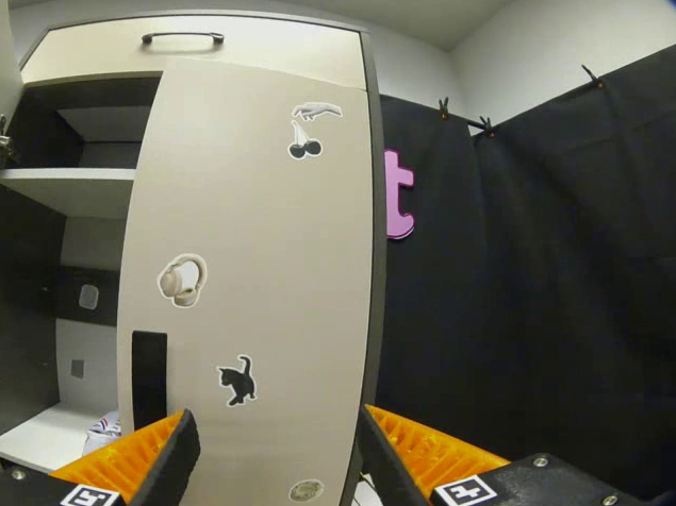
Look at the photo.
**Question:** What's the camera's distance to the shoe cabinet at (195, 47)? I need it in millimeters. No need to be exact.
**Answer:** 364 mm

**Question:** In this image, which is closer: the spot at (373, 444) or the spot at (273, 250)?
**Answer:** the spot at (373, 444)

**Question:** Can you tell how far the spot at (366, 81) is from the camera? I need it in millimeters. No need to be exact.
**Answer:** 414 mm

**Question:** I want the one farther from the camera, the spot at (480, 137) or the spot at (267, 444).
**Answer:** the spot at (480, 137)

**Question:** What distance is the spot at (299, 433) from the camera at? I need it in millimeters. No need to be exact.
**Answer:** 299 mm

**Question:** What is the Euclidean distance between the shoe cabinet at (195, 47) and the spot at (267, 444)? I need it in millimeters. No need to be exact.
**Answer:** 573 mm

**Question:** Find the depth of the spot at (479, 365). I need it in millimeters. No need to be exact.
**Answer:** 939 mm

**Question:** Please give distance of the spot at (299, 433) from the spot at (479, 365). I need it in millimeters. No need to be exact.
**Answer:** 822 mm

